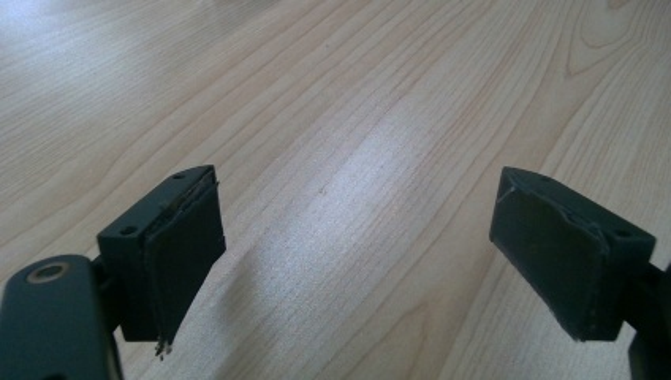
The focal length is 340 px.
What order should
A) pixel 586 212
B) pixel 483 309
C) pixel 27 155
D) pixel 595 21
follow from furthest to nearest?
pixel 595 21
pixel 27 155
pixel 483 309
pixel 586 212

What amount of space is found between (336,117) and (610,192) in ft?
0.383

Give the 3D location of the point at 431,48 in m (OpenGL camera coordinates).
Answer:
(0.049, 0.074, -0.177)

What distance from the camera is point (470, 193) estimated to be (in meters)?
0.136

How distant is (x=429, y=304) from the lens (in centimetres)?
11.5

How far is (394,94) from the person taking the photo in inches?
6.33

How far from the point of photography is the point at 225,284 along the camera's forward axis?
0.381ft

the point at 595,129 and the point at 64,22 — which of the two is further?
the point at 64,22

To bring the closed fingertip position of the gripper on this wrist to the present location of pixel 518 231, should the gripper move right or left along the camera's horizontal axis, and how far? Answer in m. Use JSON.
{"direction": "right", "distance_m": 0.038}

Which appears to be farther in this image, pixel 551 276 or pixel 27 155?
pixel 27 155

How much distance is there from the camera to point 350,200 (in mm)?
133

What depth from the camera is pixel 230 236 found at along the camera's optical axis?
125mm

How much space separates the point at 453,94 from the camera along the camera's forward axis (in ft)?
0.531

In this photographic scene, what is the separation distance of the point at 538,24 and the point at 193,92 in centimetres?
18.7

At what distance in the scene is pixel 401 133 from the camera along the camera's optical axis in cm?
14.9

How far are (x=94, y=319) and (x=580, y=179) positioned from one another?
0.544ft

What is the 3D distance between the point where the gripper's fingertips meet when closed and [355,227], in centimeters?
2.0

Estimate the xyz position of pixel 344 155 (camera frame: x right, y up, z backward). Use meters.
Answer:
(0.004, 0.014, -0.143)

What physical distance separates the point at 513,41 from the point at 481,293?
0.457 feet

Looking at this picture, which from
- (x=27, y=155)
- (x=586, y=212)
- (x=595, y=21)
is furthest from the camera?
(x=595, y=21)

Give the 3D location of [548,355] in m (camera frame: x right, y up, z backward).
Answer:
(0.068, -0.052, -0.108)

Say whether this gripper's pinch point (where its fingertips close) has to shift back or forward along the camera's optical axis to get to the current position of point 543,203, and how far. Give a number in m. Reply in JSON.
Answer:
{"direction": "back", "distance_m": 0.032}

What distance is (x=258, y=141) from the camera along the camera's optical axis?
0.476 ft

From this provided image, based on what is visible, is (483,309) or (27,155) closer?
(483,309)

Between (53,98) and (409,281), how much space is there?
0.172 meters

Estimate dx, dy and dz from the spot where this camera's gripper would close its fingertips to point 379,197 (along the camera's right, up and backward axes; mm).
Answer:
(7, -1, -23)

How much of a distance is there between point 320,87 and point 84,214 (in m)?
0.109
